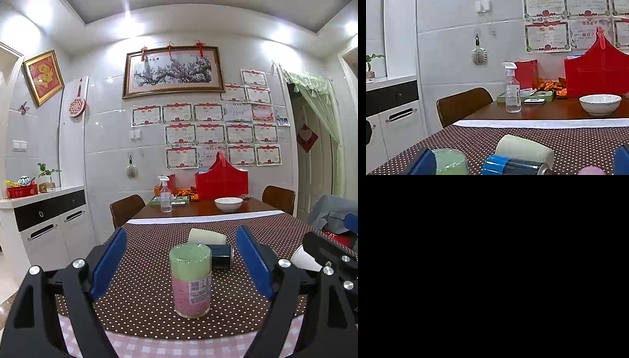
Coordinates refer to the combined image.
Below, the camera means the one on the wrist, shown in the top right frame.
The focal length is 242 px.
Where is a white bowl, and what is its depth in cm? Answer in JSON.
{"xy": [600, 103], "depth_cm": 84.4}
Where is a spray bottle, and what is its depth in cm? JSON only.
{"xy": [512, 88], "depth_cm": 104.1}
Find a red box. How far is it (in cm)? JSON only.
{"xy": [603, 74], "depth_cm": 120.4}
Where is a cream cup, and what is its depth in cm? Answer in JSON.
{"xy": [524, 151], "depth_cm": 45.5}
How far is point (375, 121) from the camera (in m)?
1.253
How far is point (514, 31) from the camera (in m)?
1.499
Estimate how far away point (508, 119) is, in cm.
92.6
